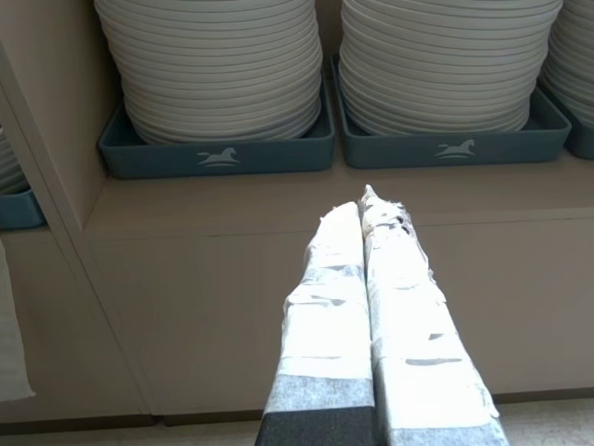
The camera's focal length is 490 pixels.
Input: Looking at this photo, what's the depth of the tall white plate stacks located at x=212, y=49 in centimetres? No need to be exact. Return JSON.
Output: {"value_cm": 48}
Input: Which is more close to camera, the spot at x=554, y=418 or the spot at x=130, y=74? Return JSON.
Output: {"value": "spot at x=130, y=74"}
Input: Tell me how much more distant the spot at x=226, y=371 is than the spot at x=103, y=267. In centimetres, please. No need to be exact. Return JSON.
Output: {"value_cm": 13}
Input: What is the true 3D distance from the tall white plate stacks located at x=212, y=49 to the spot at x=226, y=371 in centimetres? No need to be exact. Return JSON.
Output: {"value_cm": 40}
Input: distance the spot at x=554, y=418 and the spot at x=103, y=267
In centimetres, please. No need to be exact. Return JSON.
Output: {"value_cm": 69}
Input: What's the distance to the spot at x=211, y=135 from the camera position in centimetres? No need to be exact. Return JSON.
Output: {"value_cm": 54}
